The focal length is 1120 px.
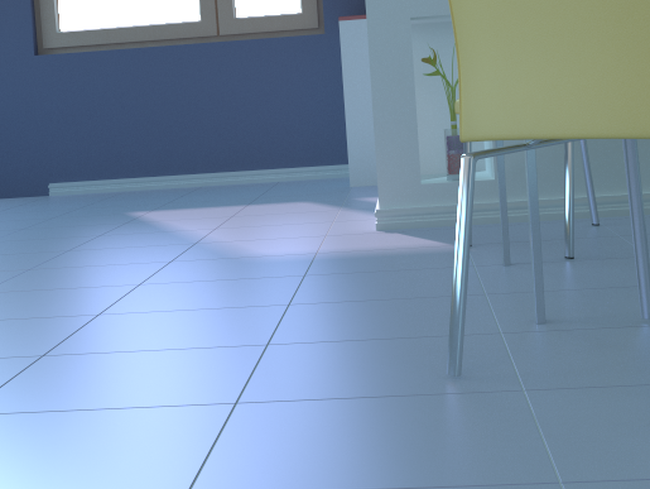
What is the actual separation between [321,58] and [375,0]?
7.30 feet

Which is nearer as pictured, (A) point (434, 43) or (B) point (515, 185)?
(B) point (515, 185)

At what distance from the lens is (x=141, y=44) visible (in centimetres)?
558

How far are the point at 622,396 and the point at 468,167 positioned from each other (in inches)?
14.6

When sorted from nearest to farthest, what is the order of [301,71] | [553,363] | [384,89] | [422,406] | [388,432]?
[388,432], [422,406], [553,363], [384,89], [301,71]

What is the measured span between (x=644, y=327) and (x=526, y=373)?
331mm

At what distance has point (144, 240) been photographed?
3.48 m

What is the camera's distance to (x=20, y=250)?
3.44 meters

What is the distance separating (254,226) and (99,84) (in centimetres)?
224

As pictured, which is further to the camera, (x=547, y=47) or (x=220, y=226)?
(x=220, y=226)

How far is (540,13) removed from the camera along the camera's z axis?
1.41 m

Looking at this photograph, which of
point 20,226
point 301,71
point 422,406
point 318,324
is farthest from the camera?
point 301,71

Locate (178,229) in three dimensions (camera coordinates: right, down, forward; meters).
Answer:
(-0.49, -0.05, 3.73)

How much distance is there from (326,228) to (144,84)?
2373mm

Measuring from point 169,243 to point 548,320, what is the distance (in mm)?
1670

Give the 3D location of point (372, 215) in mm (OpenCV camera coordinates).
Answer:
(160, -98, 3751)

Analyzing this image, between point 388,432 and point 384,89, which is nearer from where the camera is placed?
point 388,432

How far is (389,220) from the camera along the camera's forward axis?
131 inches

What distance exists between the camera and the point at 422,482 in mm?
1200

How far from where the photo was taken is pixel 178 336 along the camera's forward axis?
2012 millimetres

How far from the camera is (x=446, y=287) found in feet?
7.62

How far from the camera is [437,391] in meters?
1.54

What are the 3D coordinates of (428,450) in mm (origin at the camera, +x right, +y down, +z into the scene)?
(117, 233, 1299)
